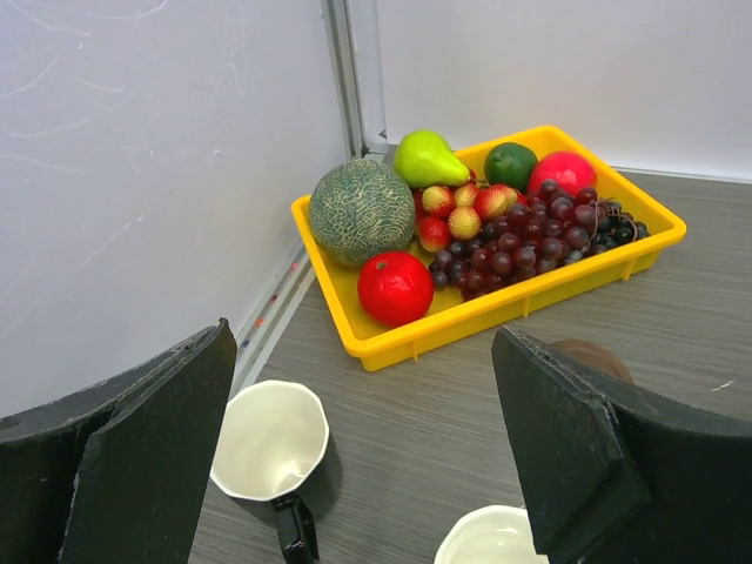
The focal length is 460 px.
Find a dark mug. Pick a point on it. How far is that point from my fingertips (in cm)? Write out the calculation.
Where the fingertips would meet: pixel (366, 341), depth ≈ 14.9 cm
Dark mug: pixel (275, 464), depth ≈ 37.9 cm
Forward = object depth − fingertip depth = 37.9 − 14.9 = 23.0 cm
Right of the fingertips ≈ -8.1 cm
Down from the fingertips ≈ 13.0 cm
Distance = √(forward² + right² + down²) = √(23.0² + (-8.1)² + 13.0²) = 27.6 cm
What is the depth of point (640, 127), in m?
0.62
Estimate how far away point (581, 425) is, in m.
0.09
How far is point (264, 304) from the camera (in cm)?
56.6
